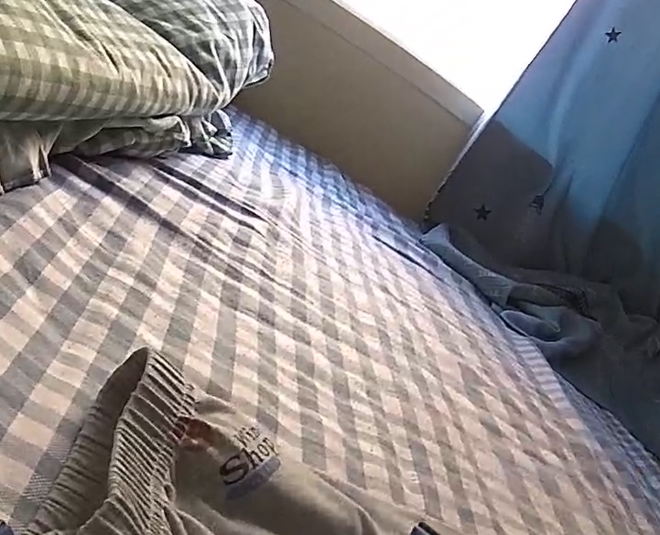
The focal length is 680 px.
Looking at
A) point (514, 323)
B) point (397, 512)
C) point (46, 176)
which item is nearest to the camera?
point (397, 512)

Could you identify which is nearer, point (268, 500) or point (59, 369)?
point (268, 500)

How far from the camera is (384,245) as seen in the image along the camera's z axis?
985mm

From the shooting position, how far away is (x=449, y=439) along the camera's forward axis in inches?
19.21

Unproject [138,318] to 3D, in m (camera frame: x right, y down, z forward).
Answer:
(-0.104, 0.027, 0.360)

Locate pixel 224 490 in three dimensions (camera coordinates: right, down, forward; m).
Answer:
(-0.038, 0.082, 0.239)

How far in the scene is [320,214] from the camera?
0.903 m

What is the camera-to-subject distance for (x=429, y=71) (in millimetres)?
1315

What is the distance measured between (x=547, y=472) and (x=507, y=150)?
90.2cm

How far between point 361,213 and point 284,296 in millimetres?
549

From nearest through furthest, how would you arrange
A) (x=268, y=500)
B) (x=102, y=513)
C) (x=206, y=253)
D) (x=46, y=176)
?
(x=102, y=513), (x=268, y=500), (x=46, y=176), (x=206, y=253)

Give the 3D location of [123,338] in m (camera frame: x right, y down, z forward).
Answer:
(-0.104, 0.035, 0.330)

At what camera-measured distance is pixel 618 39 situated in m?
1.322

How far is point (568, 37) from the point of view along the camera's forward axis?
51.44 inches

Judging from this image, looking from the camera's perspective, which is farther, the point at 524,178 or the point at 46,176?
the point at 524,178

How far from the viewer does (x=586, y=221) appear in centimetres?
142.2

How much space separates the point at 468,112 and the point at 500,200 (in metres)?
0.206

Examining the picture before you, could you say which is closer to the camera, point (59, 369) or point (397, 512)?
point (59, 369)

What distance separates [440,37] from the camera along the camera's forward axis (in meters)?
1.356

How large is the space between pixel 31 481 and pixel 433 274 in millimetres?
874

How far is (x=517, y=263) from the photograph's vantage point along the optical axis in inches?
57.02

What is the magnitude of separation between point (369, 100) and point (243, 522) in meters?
1.166

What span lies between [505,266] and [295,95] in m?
0.557
